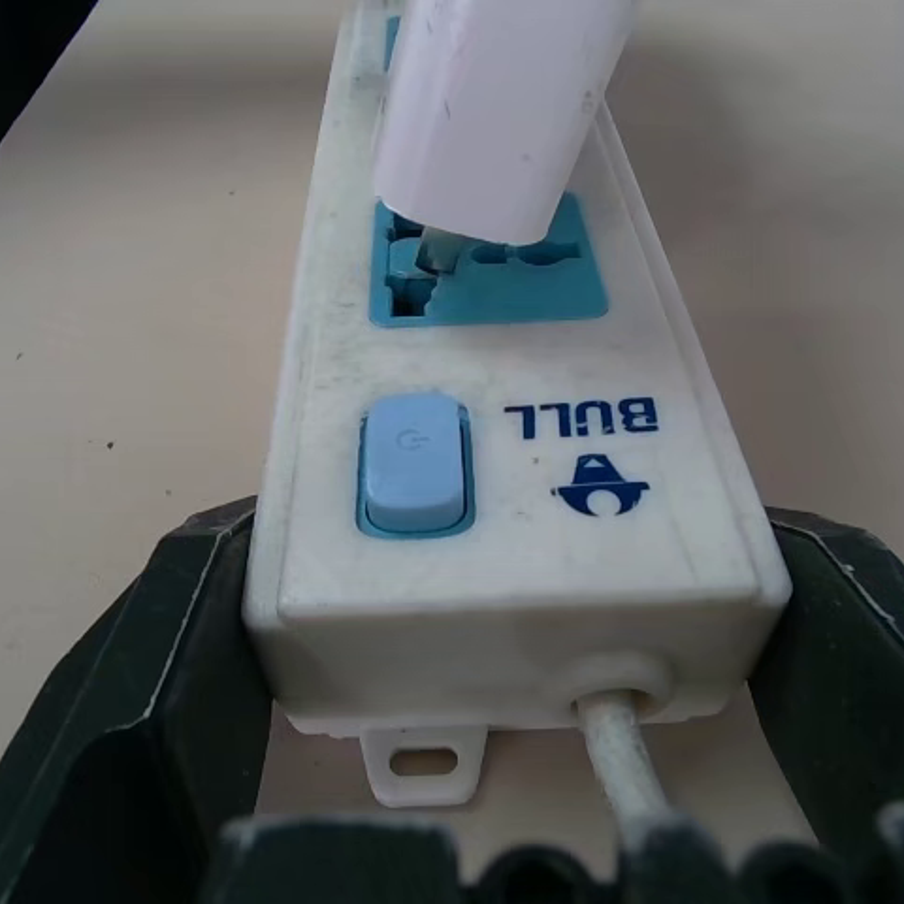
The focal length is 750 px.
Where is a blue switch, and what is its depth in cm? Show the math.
Location: (415, 490)
Edge pixels: (360, 463), (466, 463)
Apparent span = 466 − 360 = 106 px
Actual span ≈ 1.1 cm
Depth = focal length × actual span ÷ apparent span = 750 × 1.1 ÷ 106 = 7.8 cm
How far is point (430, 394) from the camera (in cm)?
8.3
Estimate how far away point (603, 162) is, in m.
0.12
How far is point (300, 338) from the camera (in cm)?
9.6
